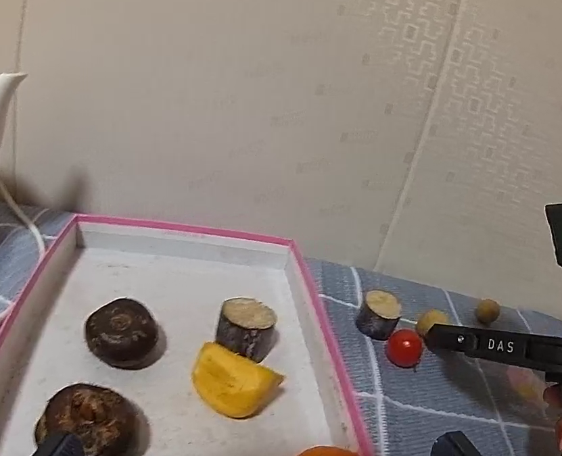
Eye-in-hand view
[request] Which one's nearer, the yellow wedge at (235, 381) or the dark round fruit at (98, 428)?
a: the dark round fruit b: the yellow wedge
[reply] a
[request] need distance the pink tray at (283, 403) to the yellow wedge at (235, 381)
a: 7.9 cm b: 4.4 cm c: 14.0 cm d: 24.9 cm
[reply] b
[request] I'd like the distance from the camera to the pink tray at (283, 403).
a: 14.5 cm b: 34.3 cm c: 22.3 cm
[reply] c
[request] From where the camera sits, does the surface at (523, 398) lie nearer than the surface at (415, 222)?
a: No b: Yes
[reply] b
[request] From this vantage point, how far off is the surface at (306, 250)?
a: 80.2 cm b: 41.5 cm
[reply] b
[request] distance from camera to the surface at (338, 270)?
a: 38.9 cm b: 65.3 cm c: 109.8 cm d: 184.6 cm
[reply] a
